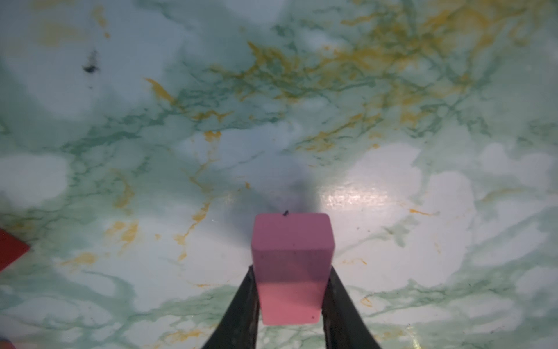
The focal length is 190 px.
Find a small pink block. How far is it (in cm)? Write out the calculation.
Position in the image: (293, 245)
Edges: (253, 269), (330, 268)
Size in the image = √((330 − 253)² + (269 − 268)²) = 77 px
Actual size ≈ 2.8 cm
Depth = focal length × actual size ÷ size in the image = 190 × 2.8 ÷ 77 = 6.9 cm
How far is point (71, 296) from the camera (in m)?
0.116
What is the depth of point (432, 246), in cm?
11.2
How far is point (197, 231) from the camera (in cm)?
9.8
